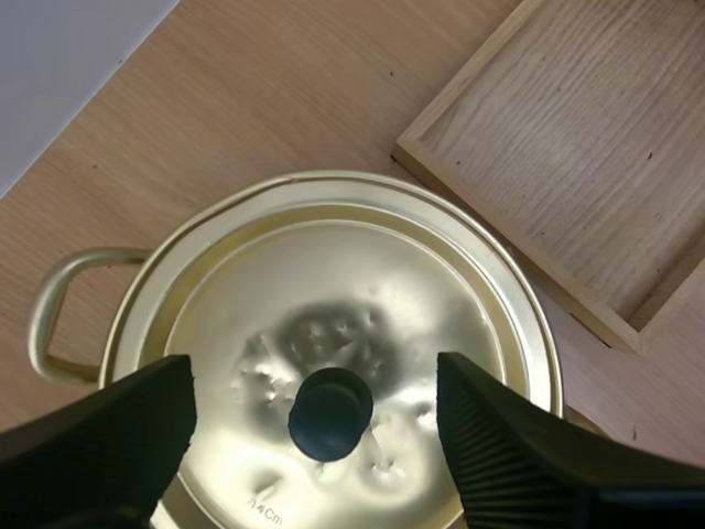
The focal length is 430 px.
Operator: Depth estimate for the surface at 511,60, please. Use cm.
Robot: 22.8 centimetres
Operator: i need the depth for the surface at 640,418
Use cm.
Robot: 23.1 centimetres
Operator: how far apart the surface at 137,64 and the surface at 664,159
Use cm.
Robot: 29.3 centimetres
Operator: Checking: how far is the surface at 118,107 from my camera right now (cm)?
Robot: 23.6 centimetres
